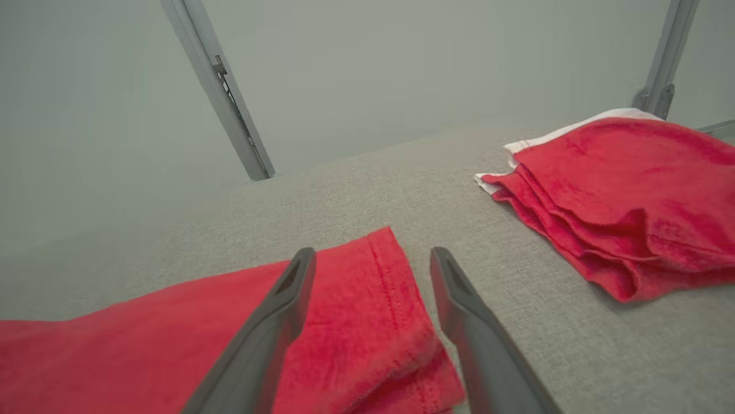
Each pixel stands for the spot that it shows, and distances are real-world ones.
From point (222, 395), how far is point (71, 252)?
1.327 feet

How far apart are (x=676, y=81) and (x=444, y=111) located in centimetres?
62.4

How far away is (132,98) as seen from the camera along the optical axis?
0.56 meters

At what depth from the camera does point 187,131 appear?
615mm

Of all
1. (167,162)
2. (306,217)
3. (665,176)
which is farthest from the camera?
(167,162)

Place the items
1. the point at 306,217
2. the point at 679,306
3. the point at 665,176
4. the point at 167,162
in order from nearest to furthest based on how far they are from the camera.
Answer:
1. the point at 679,306
2. the point at 665,176
3. the point at 306,217
4. the point at 167,162

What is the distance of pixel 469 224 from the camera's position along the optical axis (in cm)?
20.8

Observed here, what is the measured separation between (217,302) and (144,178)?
0.66 m

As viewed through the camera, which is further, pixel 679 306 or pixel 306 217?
pixel 306 217

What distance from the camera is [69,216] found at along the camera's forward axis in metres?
0.68

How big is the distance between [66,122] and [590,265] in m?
0.89

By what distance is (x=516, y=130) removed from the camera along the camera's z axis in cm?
34.9

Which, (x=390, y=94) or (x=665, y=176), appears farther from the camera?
(x=390, y=94)

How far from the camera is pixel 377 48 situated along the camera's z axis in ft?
1.90

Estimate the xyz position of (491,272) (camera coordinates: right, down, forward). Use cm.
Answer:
(7.5, 2.6, 17.0)

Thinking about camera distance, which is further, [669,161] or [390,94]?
[390,94]

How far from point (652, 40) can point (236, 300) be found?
40.01 inches

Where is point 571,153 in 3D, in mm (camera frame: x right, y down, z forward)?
(158, -59, 216)

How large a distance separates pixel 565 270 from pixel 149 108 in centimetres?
75.2

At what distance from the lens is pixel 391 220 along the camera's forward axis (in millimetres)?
228

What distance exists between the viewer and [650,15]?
601mm

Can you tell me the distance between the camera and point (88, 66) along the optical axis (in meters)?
0.52

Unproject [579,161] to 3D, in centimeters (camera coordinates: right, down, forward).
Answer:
(15.9, -5.0, 20.9)
